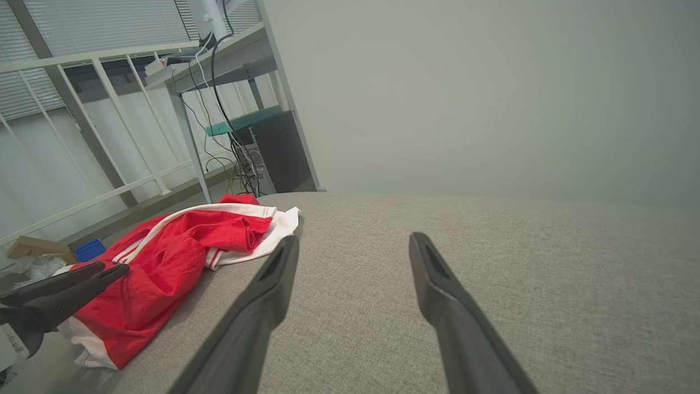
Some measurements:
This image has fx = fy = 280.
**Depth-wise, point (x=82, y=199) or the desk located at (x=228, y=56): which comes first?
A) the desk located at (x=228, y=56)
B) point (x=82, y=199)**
A)

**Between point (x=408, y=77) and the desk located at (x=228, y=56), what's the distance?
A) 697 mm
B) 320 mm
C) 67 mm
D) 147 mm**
A)

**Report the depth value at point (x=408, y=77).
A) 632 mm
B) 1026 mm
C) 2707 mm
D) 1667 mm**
A)

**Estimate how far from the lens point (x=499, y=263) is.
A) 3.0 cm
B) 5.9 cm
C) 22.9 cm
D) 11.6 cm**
C)

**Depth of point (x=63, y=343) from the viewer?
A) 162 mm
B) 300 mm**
B)

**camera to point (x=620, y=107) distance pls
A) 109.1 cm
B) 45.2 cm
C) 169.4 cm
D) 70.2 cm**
B)

